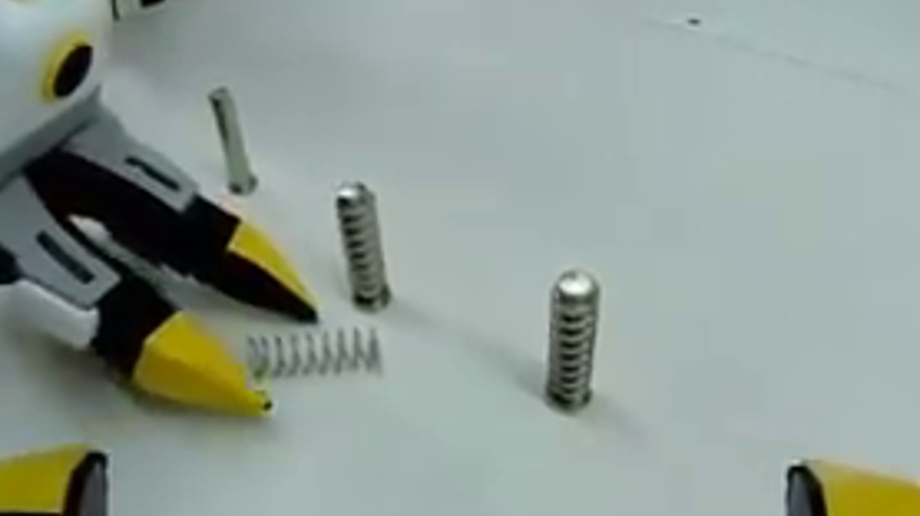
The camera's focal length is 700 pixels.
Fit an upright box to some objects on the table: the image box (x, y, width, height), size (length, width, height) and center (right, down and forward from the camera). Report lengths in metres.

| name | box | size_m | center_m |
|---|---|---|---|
| metal spring | [546, 271, 53, 139] | [0.015, 0.008, 0.057] | [0.038, 0.032, 0.236] |

